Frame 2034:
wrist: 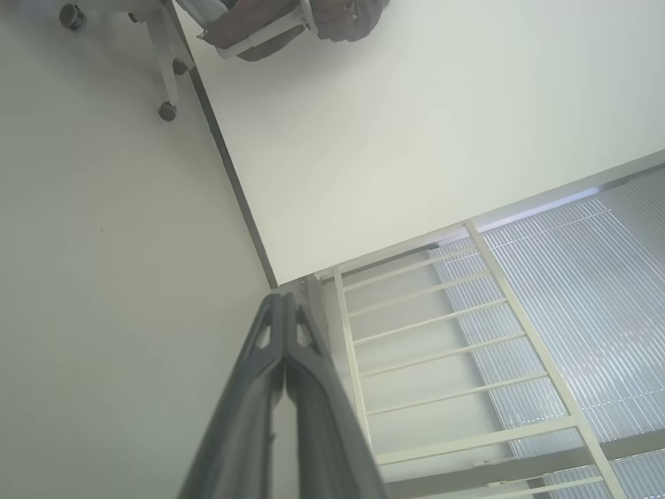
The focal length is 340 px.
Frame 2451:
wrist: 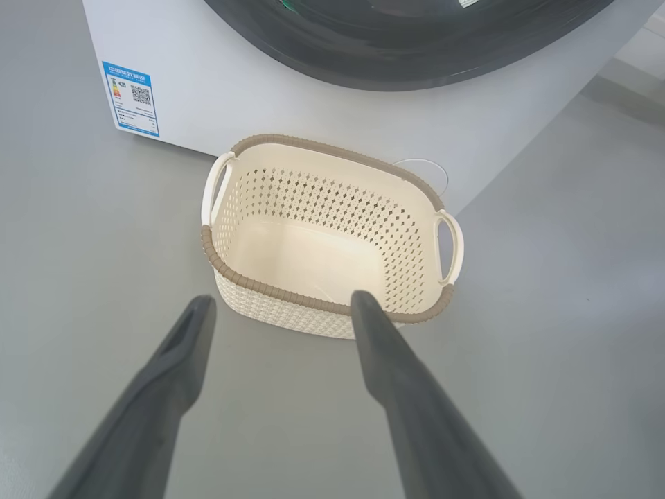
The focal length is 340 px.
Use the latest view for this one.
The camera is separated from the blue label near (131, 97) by 42 centimeters.
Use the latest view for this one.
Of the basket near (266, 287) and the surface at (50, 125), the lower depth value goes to the basket near (266, 287).
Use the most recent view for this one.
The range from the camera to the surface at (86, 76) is 52 centimeters.
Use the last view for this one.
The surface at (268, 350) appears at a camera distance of 41 centimeters.
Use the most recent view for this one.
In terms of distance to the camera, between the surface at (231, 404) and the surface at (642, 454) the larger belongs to the surface at (642, 454).
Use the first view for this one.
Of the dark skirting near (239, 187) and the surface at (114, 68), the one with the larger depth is the dark skirting near (239, 187).
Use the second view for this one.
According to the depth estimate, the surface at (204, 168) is 51 centimeters from the camera.
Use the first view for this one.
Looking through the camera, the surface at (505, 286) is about 150 centimeters away.
